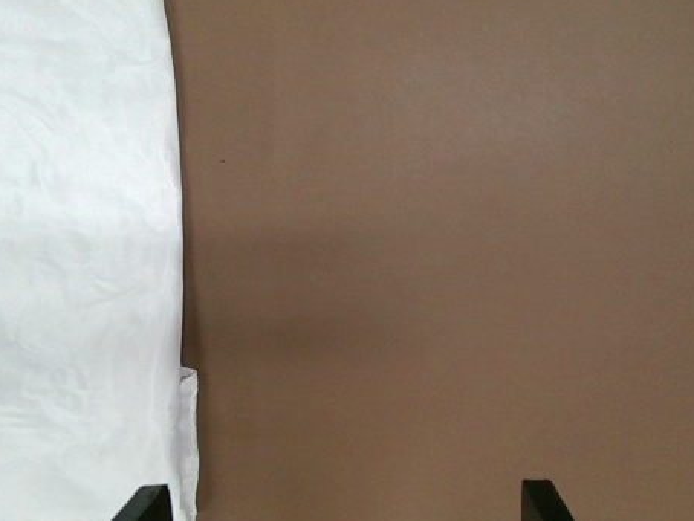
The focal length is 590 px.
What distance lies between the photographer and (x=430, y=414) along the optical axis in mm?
630

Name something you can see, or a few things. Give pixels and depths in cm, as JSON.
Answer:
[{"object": "cloth", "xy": [31, 216], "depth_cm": 62.3}]

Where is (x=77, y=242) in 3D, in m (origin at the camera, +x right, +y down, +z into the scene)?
(-0.275, -0.018, 0.624)

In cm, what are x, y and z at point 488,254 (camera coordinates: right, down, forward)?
(14.5, -0.6, 59.9)

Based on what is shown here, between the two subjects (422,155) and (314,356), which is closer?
(422,155)

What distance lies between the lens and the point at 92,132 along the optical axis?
60.5 cm

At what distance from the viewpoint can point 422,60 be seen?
1.885 feet

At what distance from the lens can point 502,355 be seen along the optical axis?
614 mm

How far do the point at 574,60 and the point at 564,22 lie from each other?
3.7cm

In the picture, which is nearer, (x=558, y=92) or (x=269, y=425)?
(x=558, y=92)

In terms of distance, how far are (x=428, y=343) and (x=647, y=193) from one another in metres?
0.27

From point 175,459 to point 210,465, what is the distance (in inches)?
1.68

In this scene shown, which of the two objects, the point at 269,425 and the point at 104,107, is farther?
the point at 269,425

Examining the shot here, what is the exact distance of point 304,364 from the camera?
63.2cm

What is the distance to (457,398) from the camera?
24.59 inches

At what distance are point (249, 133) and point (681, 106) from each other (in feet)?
1.40

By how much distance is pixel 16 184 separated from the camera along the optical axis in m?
0.62

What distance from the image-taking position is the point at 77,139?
60.8cm
